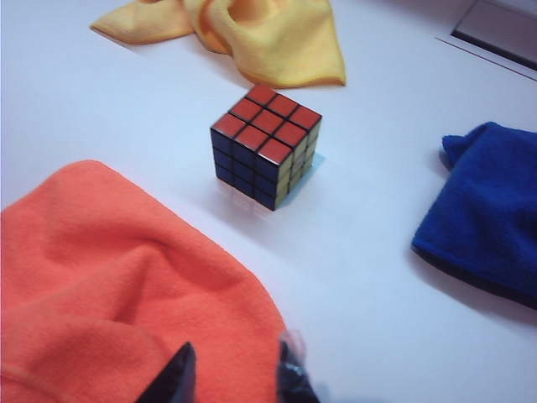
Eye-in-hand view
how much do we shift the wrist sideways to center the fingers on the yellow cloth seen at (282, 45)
11 millimetres to the right, approximately.
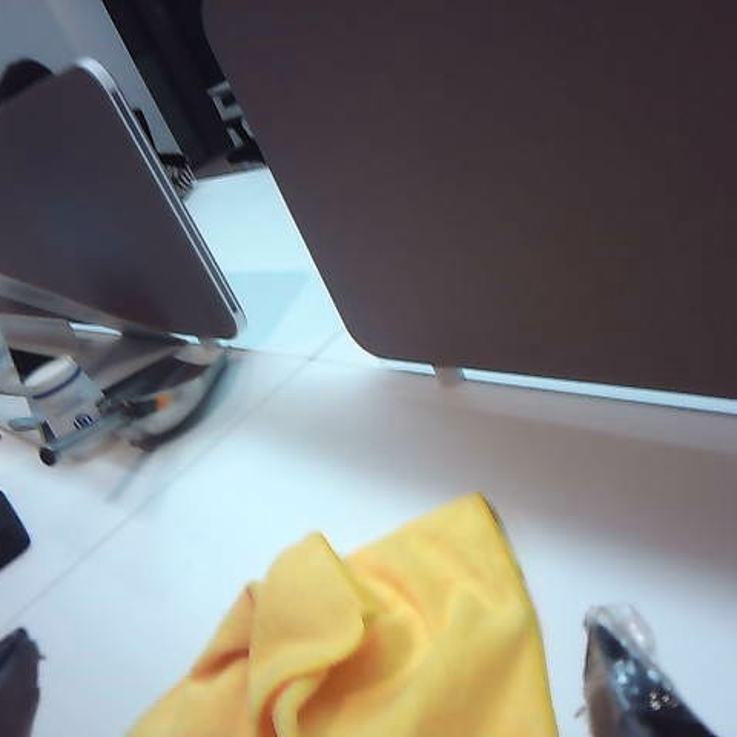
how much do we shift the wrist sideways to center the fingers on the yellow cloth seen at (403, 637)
18 millimetres to the right, approximately.
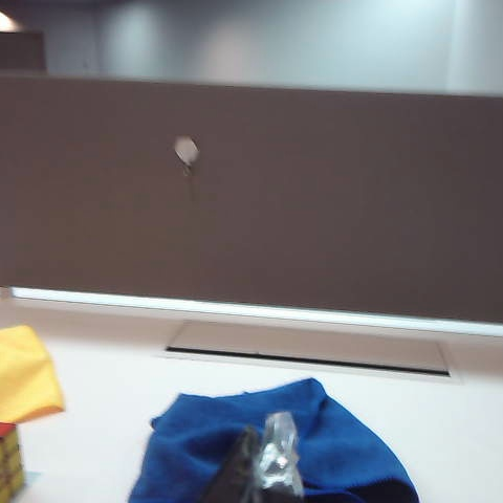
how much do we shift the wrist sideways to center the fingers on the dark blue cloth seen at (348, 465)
41 millimetres to the right, approximately.
